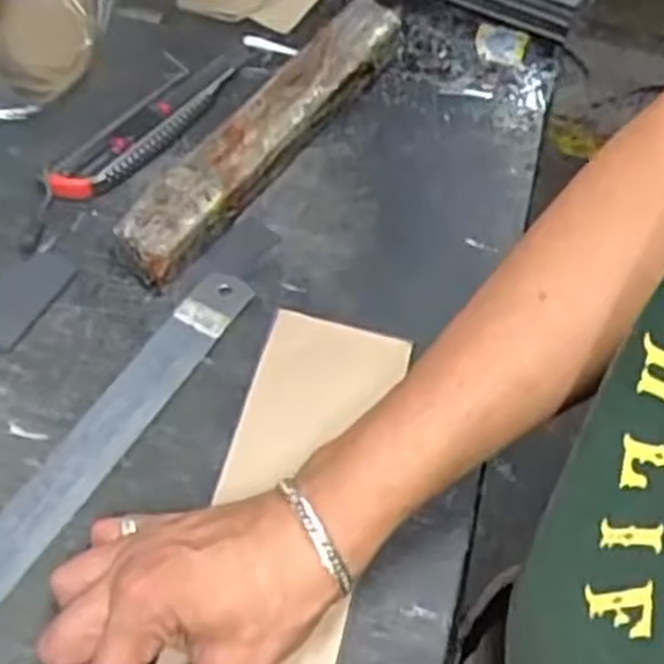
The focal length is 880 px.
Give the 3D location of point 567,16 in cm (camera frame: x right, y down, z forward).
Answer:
(18.2, -24.4, 68.4)

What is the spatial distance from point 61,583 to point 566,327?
0.244 meters

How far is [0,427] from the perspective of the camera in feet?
1.510

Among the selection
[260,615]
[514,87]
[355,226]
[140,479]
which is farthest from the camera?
[514,87]

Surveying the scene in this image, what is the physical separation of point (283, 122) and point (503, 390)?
0.285 meters

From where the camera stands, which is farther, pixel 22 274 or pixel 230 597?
pixel 22 274

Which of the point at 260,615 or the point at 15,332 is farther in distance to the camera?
the point at 15,332

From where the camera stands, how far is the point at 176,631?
344mm

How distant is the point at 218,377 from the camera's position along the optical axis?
48.2 cm

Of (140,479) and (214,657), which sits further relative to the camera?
(140,479)

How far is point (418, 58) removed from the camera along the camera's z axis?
2.234 ft

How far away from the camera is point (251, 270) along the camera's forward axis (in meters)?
0.528

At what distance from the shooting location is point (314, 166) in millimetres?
583

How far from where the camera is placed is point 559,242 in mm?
350

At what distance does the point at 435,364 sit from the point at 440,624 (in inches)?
5.26

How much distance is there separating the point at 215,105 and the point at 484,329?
331 millimetres

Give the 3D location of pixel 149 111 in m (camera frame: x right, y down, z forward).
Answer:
(-0.120, -0.145, 0.584)

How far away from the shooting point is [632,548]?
27.1 centimetres

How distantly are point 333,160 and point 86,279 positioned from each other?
18.0cm

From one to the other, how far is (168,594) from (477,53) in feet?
1.632

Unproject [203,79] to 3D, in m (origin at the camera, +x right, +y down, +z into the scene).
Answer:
(-0.088, -0.173, 0.605)

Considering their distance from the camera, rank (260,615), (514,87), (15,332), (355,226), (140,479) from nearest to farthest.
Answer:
(260,615) → (140,479) → (15,332) → (355,226) → (514,87)

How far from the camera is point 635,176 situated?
13.42 inches
